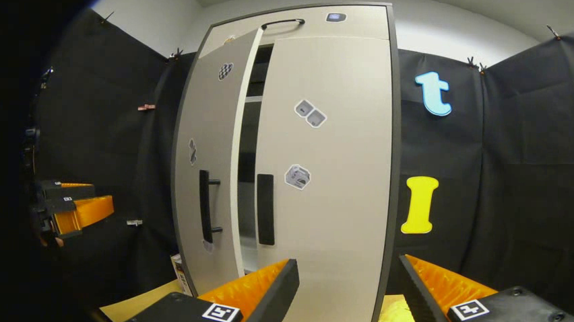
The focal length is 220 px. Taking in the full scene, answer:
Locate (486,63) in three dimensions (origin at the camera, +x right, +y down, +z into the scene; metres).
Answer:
(1.189, -0.742, 0.775)

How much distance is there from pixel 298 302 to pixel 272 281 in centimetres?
39.7

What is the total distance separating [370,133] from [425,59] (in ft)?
3.16

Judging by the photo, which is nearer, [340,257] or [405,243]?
[340,257]

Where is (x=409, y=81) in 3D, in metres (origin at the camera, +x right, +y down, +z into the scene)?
(0.595, -0.475, 0.890)

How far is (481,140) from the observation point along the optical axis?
759 mm

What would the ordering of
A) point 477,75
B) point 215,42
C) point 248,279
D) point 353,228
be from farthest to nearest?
point 477,75
point 215,42
point 353,228
point 248,279

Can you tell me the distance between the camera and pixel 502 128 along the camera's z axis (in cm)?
62.0

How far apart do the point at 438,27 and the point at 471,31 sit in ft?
0.96

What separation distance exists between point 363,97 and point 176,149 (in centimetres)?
45.4

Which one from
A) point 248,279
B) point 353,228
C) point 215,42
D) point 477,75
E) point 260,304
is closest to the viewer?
point 260,304

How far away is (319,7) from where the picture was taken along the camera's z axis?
434mm

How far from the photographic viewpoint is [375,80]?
1.179 ft

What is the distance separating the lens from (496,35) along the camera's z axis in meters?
0.75

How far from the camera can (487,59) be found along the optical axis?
774 mm

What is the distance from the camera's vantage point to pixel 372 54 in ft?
1.20

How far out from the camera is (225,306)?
0.248 feet

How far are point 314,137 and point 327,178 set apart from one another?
8.6 cm

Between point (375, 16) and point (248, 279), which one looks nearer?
point (248, 279)

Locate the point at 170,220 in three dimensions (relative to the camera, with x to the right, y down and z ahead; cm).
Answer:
(-66.5, 35.1, 102.8)

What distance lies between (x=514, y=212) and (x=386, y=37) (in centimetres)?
96.8

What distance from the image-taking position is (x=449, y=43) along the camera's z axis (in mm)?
869

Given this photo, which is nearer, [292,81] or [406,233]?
[292,81]
